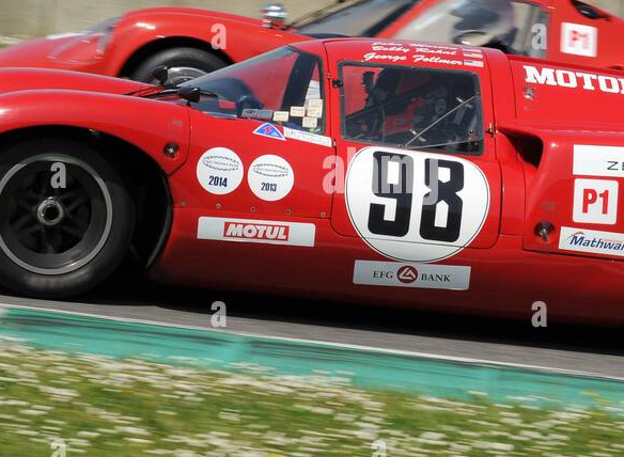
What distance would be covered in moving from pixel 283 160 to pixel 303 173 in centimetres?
10

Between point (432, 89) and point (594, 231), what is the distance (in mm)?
911

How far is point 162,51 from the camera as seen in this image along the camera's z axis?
19351 mm

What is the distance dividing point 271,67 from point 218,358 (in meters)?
1.83

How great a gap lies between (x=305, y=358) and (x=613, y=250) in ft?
5.03

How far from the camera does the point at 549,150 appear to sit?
13.0 metres

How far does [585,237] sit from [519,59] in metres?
1.19

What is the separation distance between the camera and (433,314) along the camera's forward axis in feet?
47.3

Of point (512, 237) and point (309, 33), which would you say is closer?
point (512, 237)

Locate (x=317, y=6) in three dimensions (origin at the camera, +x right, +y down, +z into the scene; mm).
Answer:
(49, -1860, 26754)

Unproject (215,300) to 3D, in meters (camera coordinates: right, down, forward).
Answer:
(-0.42, 0.32, 14.00)

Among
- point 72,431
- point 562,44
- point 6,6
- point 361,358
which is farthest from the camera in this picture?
point 6,6

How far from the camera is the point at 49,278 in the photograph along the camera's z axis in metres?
12.8

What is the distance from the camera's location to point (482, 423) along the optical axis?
11.1 m

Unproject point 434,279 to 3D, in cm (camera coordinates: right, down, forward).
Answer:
(50, 21, 1293)

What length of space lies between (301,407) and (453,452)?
2.54 feet

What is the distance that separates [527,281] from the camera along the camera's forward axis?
1301 centimetres

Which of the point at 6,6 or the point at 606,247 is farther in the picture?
the point at 6,6

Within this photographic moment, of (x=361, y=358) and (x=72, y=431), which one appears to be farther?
(x=361, y=358)

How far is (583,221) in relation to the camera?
509 inches

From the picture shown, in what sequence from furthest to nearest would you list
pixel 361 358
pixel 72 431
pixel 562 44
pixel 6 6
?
pixel 6 6 > pixel 562 44 > pixel 361 358 > pixel 72 431

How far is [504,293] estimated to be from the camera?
514 inches

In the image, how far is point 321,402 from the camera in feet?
36.6
